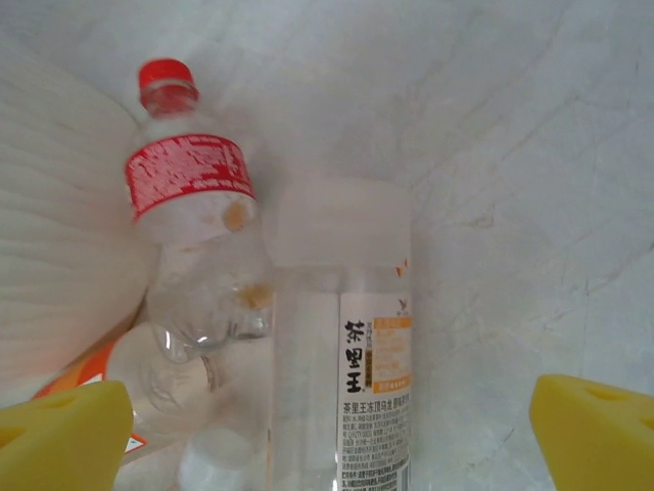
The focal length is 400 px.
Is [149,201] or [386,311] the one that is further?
[149,201]

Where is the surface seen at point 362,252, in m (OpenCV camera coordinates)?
(0.015, 0.002, 0.150)

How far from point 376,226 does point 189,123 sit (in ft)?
0.367

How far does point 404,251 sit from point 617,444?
9.8 centimetres

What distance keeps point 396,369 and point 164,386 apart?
4.43 inches

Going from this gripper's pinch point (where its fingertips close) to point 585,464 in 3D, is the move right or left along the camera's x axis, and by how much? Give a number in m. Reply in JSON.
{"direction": "right", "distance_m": 0.048}

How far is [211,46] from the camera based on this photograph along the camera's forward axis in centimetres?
25.8

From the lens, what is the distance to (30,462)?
64 millimetres

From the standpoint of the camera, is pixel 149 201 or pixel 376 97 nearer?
pixel 149 201

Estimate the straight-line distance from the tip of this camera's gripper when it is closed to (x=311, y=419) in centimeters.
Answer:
5.8

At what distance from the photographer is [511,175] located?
178 mm

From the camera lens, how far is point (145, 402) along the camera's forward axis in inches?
7.06

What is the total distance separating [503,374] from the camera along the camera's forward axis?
0.169 m

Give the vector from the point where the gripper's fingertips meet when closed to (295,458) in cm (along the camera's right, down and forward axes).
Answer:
(-1.1, 4.2, 5.3)

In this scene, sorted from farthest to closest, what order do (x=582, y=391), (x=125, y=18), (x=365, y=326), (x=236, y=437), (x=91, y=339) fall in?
(x=125, y=18), (x=91, y=339), (x=236, y=437), (x=365, y=326), (x=582, y=391)

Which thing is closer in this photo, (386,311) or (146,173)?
(386,311)

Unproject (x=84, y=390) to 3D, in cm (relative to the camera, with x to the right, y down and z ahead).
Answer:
(-5.0, 3.0, 8.4)

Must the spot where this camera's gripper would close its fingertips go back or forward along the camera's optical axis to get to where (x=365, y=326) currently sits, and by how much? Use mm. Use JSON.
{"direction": "forward", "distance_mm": 51}

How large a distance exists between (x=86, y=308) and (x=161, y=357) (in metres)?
0.059

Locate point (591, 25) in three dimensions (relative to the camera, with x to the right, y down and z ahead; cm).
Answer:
(11.7, -9.6, 17.2)

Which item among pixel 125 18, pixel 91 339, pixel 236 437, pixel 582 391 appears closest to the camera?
pixel 582 391

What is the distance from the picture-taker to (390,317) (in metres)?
0.148

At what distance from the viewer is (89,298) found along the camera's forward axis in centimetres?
21.6

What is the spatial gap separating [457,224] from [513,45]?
0.286 ft

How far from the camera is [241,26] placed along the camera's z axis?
25.0cm

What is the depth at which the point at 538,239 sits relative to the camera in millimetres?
171

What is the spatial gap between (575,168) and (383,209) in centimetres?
8.6
